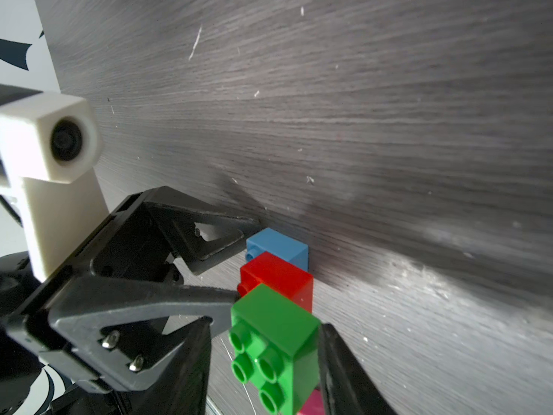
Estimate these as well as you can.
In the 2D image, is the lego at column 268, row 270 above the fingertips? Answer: Yes.
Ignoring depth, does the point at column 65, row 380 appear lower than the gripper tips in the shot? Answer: Yes.
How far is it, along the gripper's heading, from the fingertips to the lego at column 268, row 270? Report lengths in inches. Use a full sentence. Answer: The axial distance from the jaws to the lego at column 268, row 270 is 1.2 inches.
